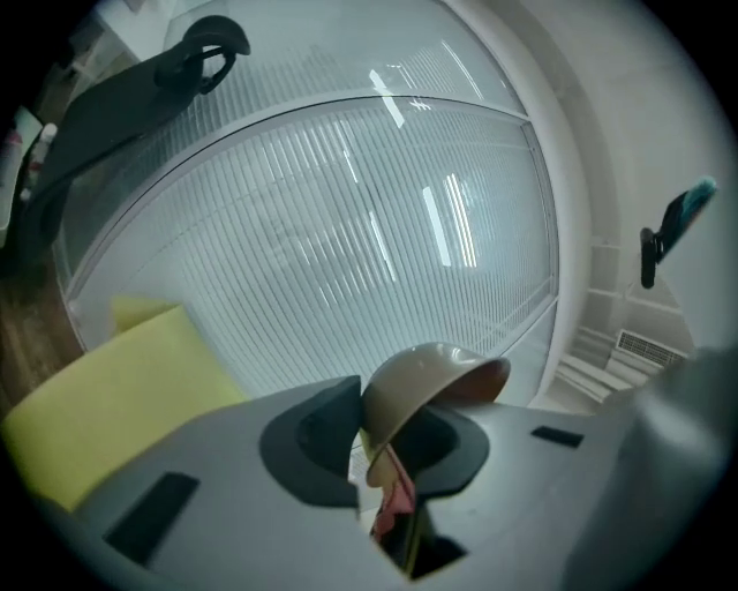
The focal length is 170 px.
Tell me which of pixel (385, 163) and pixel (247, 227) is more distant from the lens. Pixel (385, 163)
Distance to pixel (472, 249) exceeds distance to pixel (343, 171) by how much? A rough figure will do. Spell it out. One hundred sixty-four millimetres
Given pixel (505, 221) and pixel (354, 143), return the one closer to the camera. Pixel (354, 143)
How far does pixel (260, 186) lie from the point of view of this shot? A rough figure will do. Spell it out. Three hundred eight millimetres
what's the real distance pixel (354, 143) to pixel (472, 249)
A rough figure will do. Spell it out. Four hundred sixty-six millimetres
